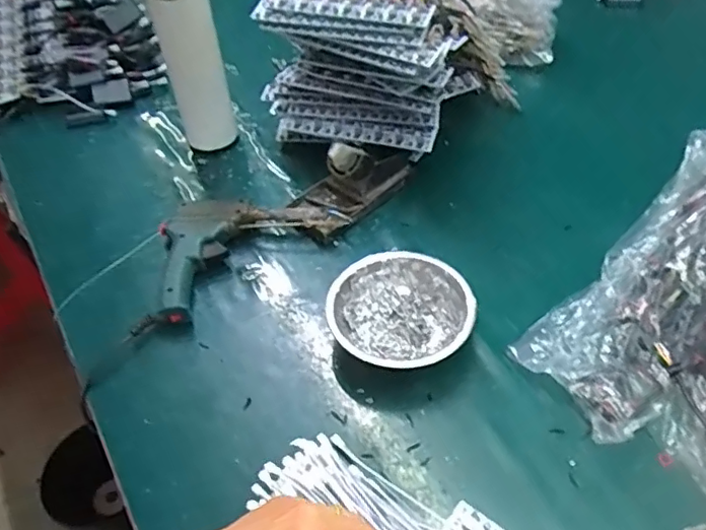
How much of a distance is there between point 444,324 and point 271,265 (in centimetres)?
20.5

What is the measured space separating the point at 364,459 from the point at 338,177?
0.31 metres

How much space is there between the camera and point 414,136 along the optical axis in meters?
0.69

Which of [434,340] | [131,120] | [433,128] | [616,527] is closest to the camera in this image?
[616,527]

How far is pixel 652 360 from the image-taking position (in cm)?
51.0

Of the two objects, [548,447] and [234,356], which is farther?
[234,356]

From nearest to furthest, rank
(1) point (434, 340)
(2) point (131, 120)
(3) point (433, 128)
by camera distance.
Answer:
(1) point (434, 340) → (3) point (433, 128) → (2) point (131, 120)

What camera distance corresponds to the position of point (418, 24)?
23.23 inches

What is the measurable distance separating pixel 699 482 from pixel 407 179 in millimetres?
409

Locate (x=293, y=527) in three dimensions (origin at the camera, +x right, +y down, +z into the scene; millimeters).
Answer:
(-34, 148, 338)

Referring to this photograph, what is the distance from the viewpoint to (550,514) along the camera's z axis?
455mm

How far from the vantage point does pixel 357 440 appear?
0.49 meters

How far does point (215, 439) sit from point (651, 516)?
347mm

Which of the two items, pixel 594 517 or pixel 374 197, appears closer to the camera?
pixel 594 517

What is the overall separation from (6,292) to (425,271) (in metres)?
1.56

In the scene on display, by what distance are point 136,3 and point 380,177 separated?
1.285ft

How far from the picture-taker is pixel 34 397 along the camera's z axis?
1262 mm

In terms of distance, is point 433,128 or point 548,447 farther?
point 433,128

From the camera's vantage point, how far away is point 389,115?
2.256 feet

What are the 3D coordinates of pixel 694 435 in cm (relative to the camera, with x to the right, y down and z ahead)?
(27.2, 13.6, 47.7)

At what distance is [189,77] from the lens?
1.03 metres

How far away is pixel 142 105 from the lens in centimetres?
85.7

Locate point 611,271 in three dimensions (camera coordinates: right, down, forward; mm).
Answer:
(244, 6, 564)
